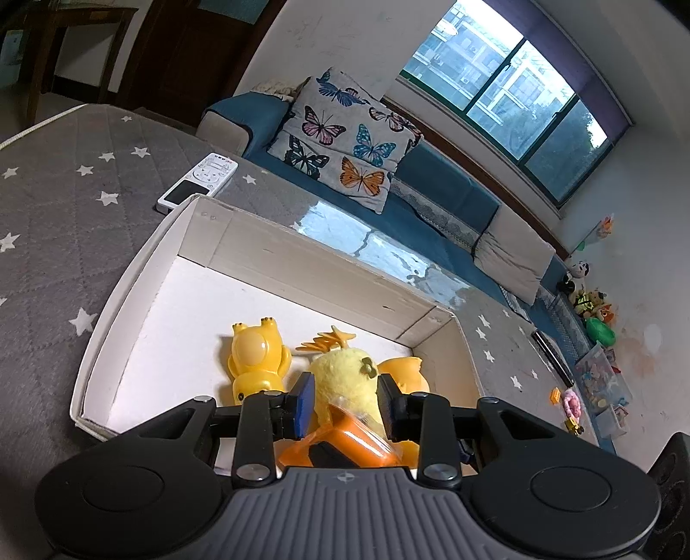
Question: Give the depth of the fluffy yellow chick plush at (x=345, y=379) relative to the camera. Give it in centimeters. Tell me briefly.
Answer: The camera is separated from the fluffy yellow chick plush at (x=345, y=379) by 21 cm.

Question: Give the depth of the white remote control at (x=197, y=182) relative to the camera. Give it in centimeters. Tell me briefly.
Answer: The camera is separated from the white remote control at (x=197, y=182) by 32 cm.

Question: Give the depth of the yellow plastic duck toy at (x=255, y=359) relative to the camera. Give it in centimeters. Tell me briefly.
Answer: The camera is separated from the yellow plastic duck toy at (x=255, y=359) by 20 cm.

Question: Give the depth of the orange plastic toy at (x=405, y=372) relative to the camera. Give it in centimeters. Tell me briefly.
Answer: The camera is separated from the orange plastic toy at (x=405, y=372) by 24 cm.

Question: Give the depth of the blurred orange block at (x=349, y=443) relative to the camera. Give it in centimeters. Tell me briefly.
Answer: The camera is separated from the blurred orange block at (x=349, y=443) by 14 cm.

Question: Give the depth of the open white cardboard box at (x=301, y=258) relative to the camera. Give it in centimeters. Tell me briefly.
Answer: The camera is separated from the open white cardboard box at (x=301, y=258) by 26 cm.

